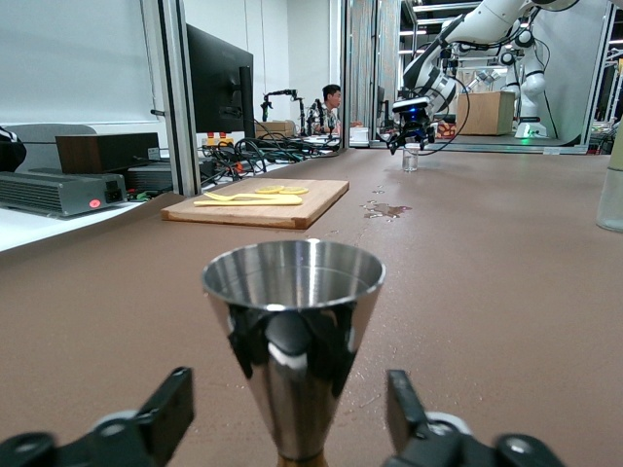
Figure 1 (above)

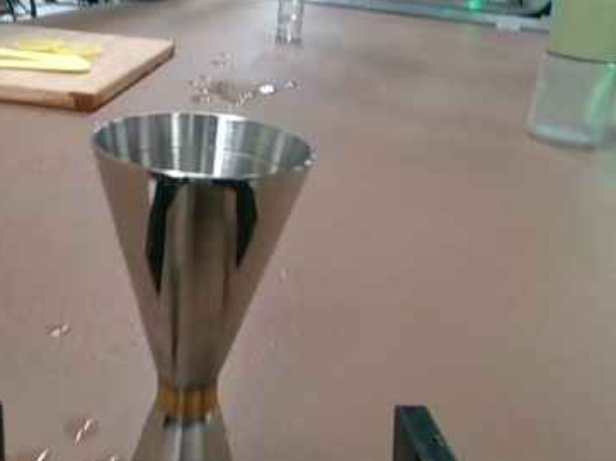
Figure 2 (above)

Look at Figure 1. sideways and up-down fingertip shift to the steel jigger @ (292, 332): right 0.5 centimeters; up 4.7 centimeters
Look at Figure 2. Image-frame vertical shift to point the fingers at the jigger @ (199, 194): up
